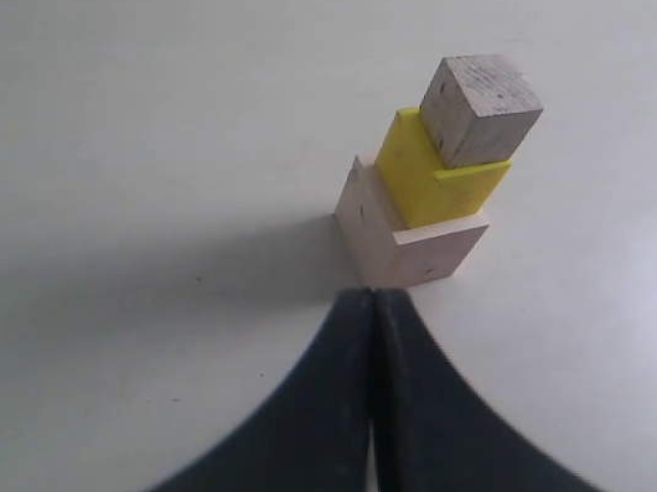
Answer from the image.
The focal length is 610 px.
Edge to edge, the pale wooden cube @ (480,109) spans 2.9 in.
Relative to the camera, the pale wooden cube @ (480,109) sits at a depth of 13.8 in.
